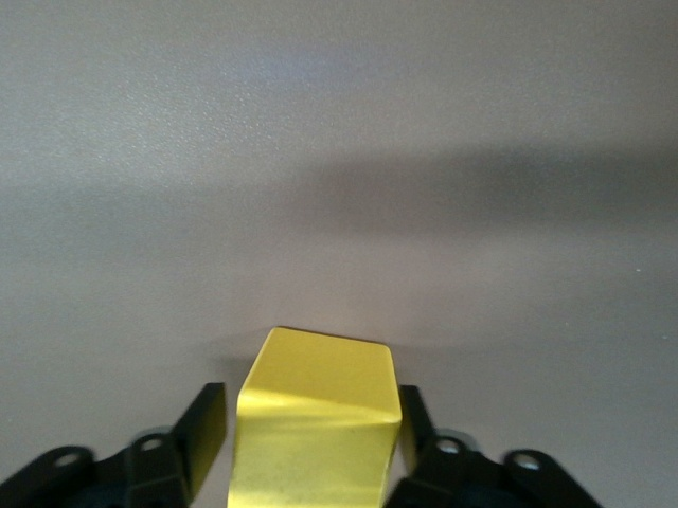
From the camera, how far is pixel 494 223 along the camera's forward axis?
0.506 feet

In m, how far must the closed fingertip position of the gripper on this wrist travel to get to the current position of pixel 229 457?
0.05

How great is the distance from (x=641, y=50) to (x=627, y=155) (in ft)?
0.11

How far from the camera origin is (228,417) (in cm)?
17.7

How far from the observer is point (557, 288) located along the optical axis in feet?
0.52

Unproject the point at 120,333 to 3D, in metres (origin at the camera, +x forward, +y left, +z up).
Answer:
(0.169, 0.092, -0.033)

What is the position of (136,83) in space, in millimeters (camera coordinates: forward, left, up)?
(147, 74, 62)

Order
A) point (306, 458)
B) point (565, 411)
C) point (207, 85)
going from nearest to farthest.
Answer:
1. point (306, 458)
2. point (207, 85)
3. point (565, 411)

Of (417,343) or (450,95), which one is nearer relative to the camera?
(450,95)

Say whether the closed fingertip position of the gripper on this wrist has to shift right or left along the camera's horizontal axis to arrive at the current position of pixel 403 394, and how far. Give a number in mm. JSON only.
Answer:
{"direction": "right", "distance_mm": 32}

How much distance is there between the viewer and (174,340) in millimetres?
169

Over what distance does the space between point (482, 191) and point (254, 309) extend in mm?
99

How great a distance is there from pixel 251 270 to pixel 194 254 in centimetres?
2.3

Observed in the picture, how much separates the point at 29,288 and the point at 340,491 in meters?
0.15

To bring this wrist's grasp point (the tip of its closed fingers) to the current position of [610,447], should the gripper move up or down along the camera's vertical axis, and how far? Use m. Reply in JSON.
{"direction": "down", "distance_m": 0.023}

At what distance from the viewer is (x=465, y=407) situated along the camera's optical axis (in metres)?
0.17

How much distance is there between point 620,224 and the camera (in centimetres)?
15.3

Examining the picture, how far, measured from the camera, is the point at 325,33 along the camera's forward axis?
141 mm

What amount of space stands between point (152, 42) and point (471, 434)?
0.650 ft

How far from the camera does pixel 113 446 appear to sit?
18.2cm

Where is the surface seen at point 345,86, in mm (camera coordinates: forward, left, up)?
(145, -1, 60)

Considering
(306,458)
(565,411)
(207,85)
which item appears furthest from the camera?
(565,411)

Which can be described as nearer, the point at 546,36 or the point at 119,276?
the point at 546,36

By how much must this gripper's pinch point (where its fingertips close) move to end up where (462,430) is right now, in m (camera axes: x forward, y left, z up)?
(0.011, -0.063, -0.015)

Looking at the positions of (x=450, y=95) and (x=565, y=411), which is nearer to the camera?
(x=450, y=95)

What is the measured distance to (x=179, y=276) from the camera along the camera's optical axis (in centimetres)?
16.3

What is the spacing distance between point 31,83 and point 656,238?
0.24m
